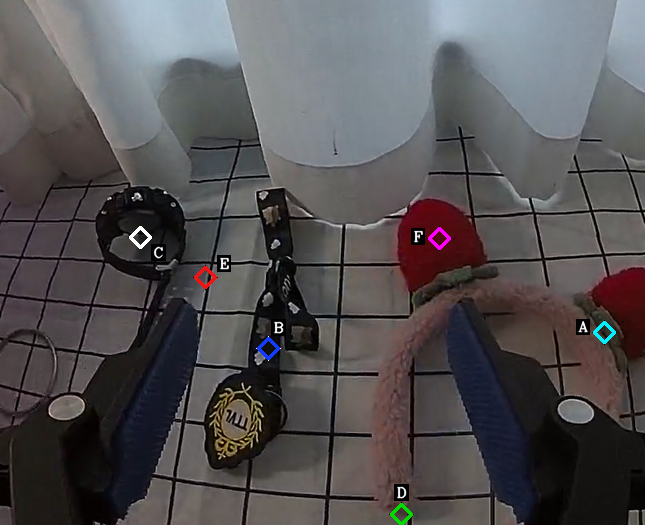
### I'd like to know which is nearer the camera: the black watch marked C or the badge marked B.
The badge

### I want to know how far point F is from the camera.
Approx. 31.1 cm

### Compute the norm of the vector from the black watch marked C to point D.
Approx. 28.0 cm

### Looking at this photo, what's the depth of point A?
Approx. 26.2 cm

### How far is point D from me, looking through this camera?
Approx. 26.2 cm

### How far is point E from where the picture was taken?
Approx. 35.8 cm

